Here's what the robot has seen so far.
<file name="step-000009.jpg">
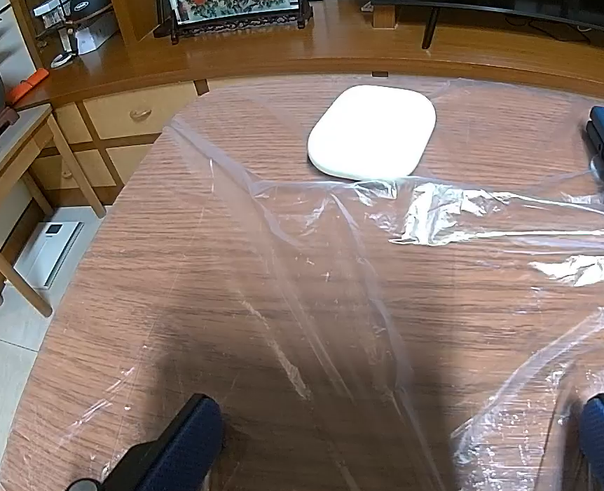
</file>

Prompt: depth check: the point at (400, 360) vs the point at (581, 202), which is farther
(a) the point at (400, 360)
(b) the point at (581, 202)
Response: b

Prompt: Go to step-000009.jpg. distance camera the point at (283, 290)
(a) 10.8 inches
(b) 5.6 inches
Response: b

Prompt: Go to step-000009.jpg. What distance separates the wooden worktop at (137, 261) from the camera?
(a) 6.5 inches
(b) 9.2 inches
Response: a

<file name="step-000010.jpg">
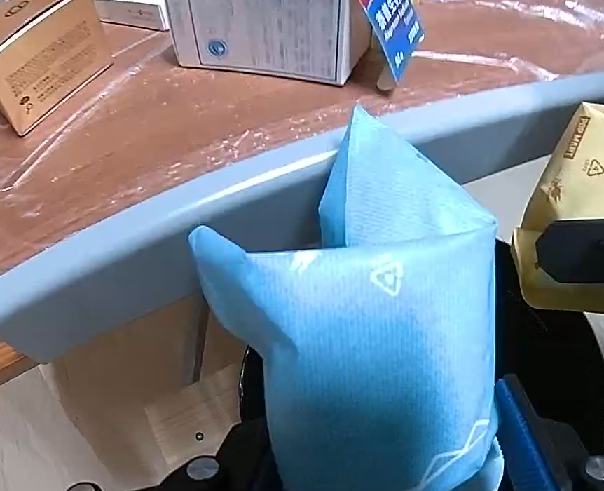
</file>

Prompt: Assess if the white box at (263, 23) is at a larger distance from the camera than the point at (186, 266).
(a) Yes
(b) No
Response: a

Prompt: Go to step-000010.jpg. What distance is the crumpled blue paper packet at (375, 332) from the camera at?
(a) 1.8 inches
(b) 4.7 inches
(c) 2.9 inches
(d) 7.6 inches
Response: c

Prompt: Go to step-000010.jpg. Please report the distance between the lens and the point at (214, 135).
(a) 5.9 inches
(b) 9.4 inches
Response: a

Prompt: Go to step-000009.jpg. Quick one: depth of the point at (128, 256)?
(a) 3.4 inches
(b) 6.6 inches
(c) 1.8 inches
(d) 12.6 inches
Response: b

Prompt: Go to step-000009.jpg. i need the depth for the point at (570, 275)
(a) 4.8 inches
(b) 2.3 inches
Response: a

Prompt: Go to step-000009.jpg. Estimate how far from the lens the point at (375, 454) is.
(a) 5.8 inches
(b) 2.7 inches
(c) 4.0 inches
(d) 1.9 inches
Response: c

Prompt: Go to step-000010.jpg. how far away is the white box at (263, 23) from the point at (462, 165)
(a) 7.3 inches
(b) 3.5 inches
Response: b

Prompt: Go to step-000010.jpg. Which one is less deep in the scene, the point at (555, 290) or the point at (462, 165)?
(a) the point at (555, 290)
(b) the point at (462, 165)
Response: a

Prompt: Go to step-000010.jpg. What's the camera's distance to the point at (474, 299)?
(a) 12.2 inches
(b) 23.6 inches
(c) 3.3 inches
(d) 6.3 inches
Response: c

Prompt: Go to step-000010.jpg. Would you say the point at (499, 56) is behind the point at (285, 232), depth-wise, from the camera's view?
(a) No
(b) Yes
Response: b

